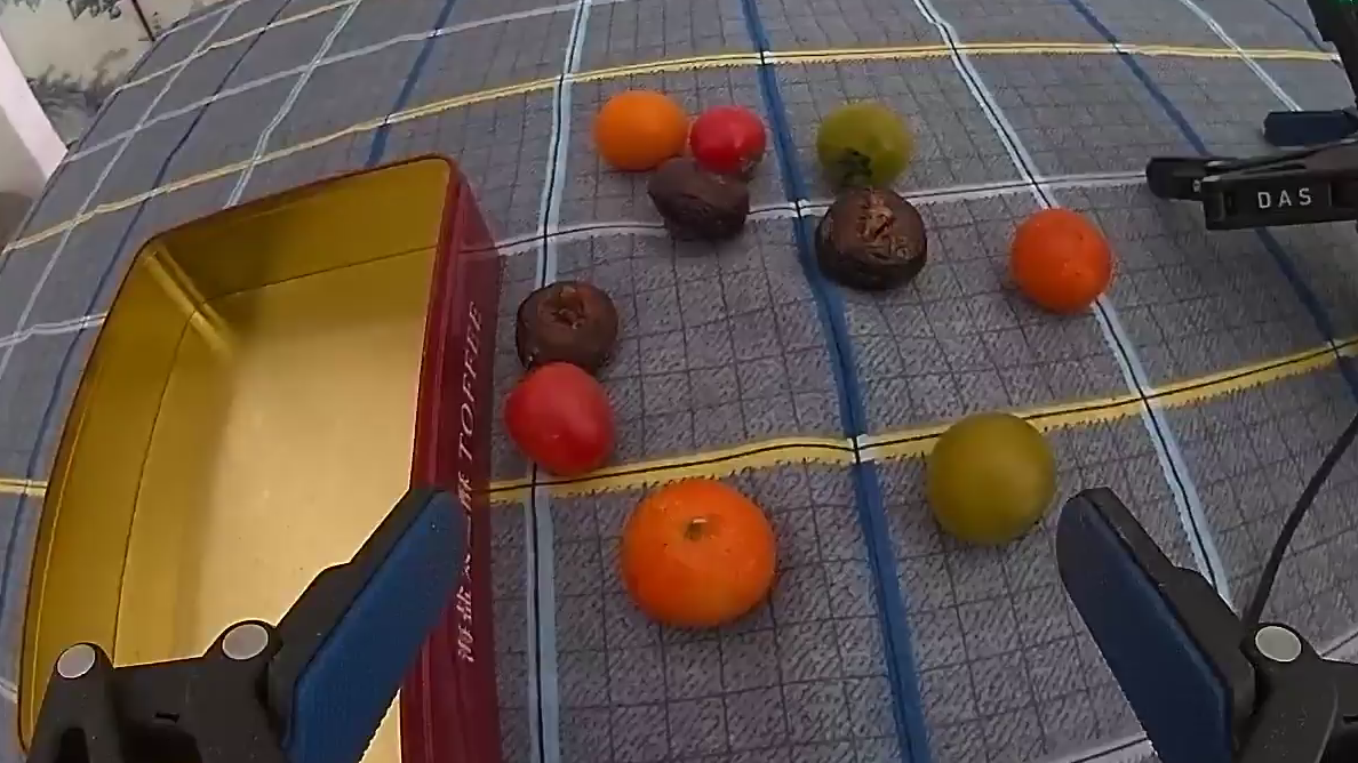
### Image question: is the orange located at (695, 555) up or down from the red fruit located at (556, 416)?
down

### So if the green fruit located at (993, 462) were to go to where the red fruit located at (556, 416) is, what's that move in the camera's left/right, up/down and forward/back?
left by 12.1 centimetres, up by 0.8 centimetres and forward by 2.3 centimetres

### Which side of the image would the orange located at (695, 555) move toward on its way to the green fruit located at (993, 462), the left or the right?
right

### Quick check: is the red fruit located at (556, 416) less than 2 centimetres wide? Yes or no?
no

